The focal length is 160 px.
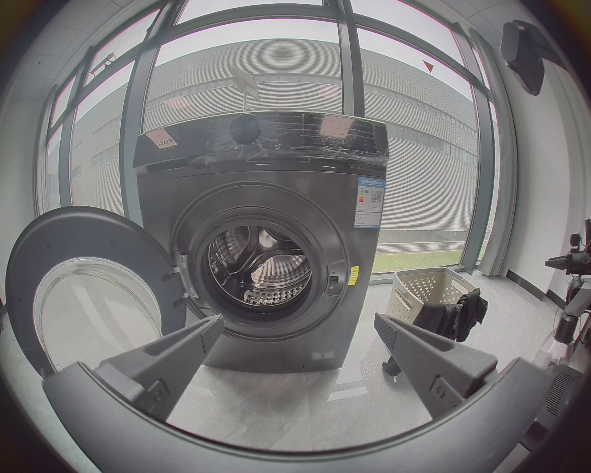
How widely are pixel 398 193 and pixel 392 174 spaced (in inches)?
5.66

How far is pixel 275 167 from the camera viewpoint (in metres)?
0.291

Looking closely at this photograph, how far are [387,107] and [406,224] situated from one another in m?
0.847

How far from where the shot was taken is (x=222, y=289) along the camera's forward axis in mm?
470

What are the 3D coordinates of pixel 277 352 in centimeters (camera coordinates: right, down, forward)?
(-5.8, 38.6, 46.3)

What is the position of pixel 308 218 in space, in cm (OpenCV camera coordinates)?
(2.9, -3.7, 33.6)

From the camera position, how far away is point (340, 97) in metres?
0.768

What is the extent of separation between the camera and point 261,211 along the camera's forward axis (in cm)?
33.0

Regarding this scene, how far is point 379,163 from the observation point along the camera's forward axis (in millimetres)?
294

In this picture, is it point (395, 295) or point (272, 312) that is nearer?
point (272, 312)

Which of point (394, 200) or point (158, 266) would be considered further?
point (394, 200)

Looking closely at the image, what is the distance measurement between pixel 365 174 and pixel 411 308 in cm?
50.9

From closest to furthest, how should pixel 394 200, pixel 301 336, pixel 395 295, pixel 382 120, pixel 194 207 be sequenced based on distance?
1. pixel 194 207
2. pixel 301 336
3. pixel 395 295
4. pixel 382 120
5. pixel 394 200

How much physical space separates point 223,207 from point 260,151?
13.9 centimetres

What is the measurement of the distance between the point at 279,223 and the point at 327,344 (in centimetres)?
42.6

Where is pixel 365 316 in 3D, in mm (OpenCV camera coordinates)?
(411, 466, 829)

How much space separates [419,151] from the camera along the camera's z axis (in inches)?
35.38

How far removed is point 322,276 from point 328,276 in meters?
0.017

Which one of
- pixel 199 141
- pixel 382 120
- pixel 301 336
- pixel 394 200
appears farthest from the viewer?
pixel 394 200

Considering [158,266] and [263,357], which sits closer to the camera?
[158,266]

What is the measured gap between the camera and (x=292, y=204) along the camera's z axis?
32.4cm

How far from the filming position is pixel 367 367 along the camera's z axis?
1.738 ft

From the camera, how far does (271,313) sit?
0.465 meters
